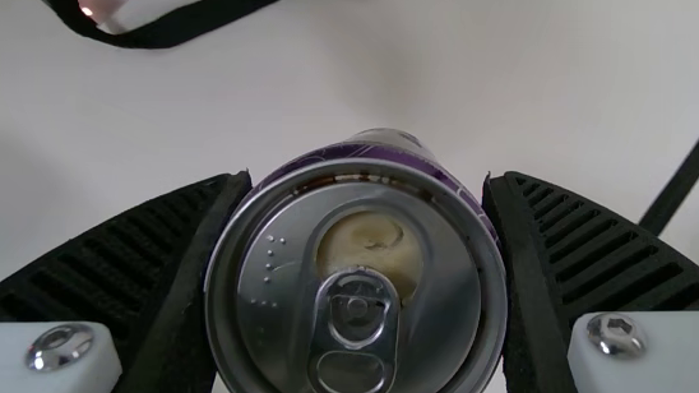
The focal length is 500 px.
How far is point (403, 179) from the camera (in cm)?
9.1
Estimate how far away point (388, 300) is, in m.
0.09
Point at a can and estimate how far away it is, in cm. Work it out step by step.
Pixel: (355, 289)
Endpoints: (214, 355), (496, 246)
Span in pixels = √((496 - 214)² + (355 - 246)²) = 302 px
Physical span ≈ 5.4 cm
Distance = focal length × physical span / span in pixels = 500 × 5.4 / 302 = 8.9 cm
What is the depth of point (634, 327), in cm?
6.5
